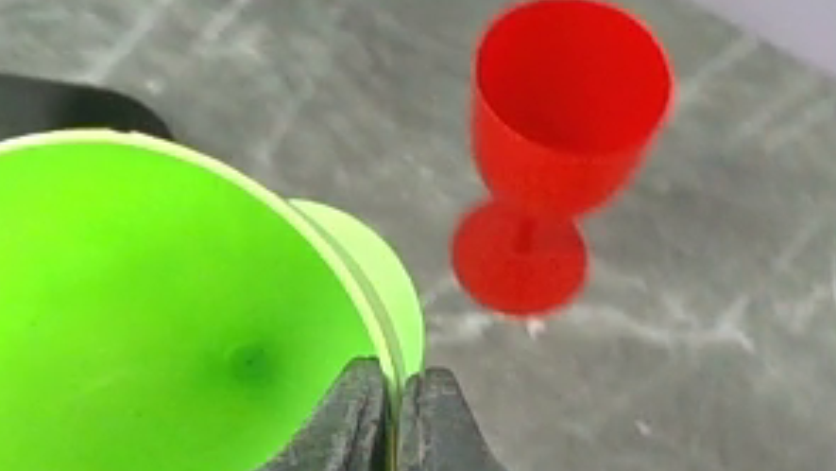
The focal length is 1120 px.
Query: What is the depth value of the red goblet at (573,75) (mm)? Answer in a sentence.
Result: The red goblet at (573,75) has a depth from the camera of 507 millimeters.
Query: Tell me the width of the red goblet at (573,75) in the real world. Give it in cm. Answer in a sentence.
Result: The red goblet at (573,75) is roughly 6.8 centimeters across.
